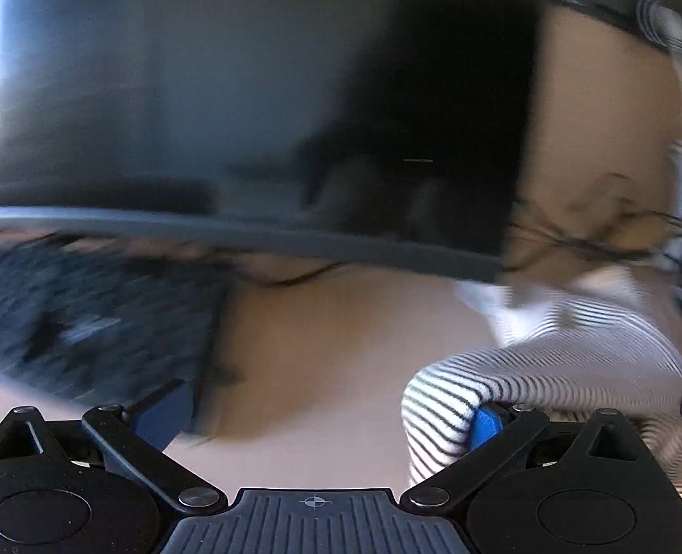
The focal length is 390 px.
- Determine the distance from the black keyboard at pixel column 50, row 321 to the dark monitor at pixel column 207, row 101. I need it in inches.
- Estimated: 7.4 inches.
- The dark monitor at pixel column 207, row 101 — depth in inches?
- I'd estimate 7.3 inches.
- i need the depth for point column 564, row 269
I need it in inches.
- Estimated at 15.0 inches.
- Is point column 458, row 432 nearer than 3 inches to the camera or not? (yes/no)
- no
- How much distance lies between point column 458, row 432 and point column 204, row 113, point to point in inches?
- Just about 7.6 inches.
